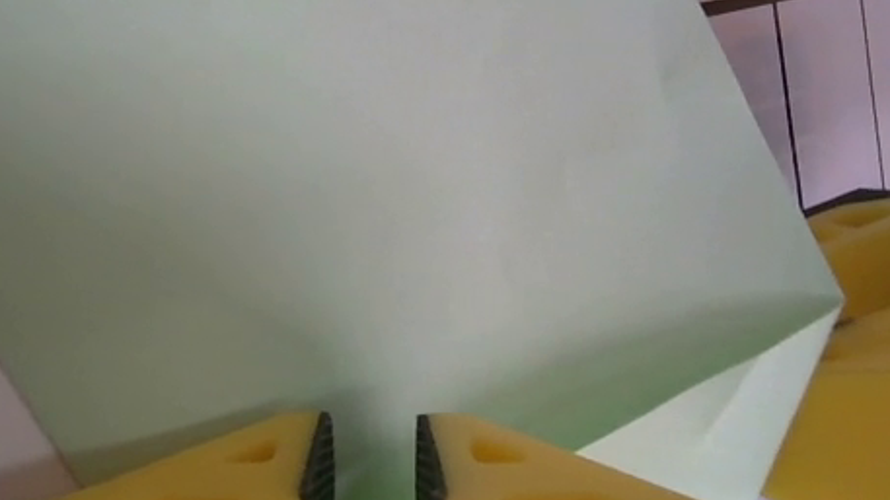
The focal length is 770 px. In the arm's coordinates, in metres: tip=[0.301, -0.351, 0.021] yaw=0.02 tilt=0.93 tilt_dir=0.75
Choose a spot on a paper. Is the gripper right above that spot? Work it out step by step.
Paper: pixel (261, 41)
Spot straight below the gripper: (313, 432)
Gap right in the image: about -0.010 m
Gap up in the image: about 0.051 m
Image right, in the arm's axes = (cos(yaw), sin(yaw)) = (cos(0.02), sin(0.02)) = (1.000, 0.020)
Image up, in the arm's axes = (-sin(yaw), cos(yaw)) = (-0.020, 1.000)
Move = gap right * image right + gap up * image up = -0.010 * (1.000, 0.020) + 0.051 * (-0.020, 1.000) = (-0.011, 0.051) m
Goal = tip + move = (0.301, -0.351) + (-0.011, 0.051) = (0.290, -0.300) m
Length of the move = sqrt((-0.011)^2 + 0.051^2) = 0.052 m
Lined up (within 0.02 m)? 0.052 >= 0.02, so no
